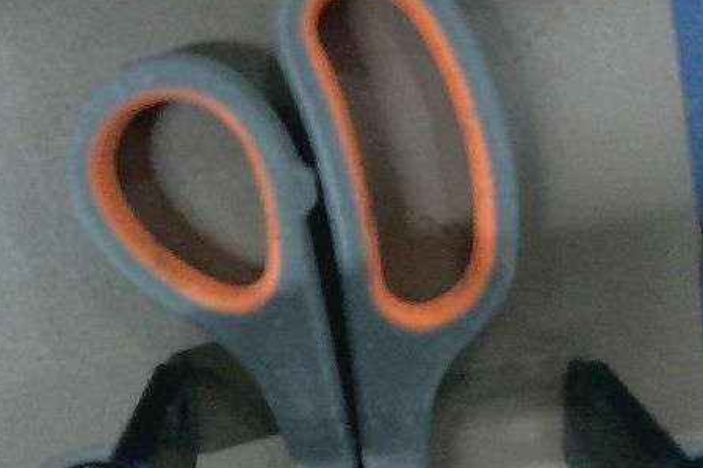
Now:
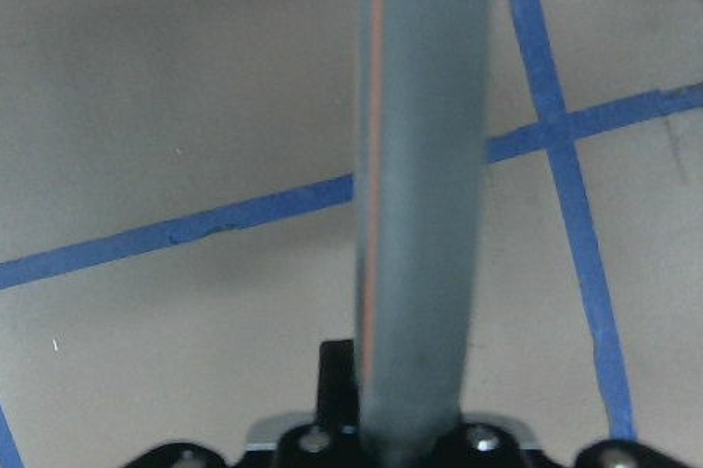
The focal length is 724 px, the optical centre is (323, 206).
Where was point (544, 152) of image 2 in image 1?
out of view
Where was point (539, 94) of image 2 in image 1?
out of view
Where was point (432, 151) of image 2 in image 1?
moved
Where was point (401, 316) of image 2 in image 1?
moved
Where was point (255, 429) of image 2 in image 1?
on the gripper
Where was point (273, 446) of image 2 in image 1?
on the gripper
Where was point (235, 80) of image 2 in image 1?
out of view
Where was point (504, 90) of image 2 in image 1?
out of view
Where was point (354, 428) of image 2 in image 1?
on the gripper
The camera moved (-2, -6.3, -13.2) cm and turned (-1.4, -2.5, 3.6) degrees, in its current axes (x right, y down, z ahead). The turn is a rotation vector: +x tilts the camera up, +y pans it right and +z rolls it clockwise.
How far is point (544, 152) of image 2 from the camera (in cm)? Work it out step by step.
In image 1: out of view, so can't triangulate
Depth by eye ≈ 26.9 cm
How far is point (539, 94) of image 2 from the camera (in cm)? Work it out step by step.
In image 1: out of view, so can't triangulate
Depth by eye ≈ 26.6 cm
